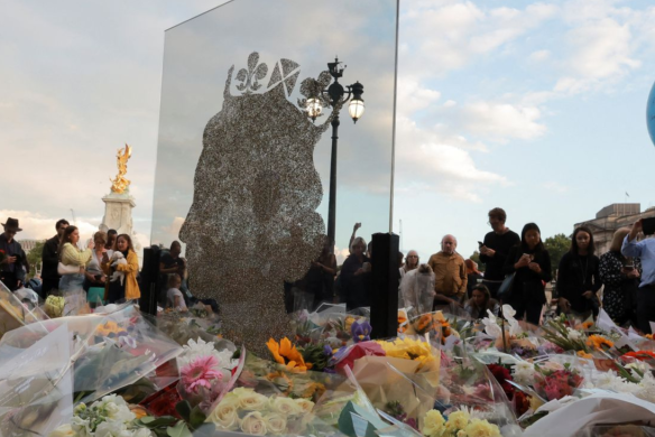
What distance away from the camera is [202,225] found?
371 centimetres

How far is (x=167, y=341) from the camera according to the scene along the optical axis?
149 centimetres

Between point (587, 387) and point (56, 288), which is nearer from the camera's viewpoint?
point (587, 387)

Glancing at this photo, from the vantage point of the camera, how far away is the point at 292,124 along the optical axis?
11.3ft

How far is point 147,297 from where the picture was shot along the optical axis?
16.1 feet

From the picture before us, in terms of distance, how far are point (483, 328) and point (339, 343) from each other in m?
1.26

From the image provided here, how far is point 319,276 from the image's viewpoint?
3.38 m

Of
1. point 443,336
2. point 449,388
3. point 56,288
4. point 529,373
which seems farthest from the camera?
point 56,288

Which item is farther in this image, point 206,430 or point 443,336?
point 443,336

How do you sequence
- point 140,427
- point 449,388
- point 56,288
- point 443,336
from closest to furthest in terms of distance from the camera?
point 140,427 → point 449,388 → point 443,336 → point 56,288

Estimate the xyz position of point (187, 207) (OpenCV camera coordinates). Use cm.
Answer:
(-94, -7, 414)

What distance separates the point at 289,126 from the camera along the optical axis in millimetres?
3441

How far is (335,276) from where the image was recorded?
3427mm

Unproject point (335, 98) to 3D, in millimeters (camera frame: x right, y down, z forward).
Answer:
(41, -646, 3402)

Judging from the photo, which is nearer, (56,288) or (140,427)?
(140,427)

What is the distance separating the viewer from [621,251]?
608 cm

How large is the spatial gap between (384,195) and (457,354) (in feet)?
5.02

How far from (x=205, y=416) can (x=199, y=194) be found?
2893mm

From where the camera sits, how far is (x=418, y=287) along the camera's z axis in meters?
6.55

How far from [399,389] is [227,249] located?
235 centimetres

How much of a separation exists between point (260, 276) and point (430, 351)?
6.14 ft

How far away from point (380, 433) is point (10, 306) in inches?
38.6

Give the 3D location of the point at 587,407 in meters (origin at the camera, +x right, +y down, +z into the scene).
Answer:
(0.39, 0.29, 0.93)
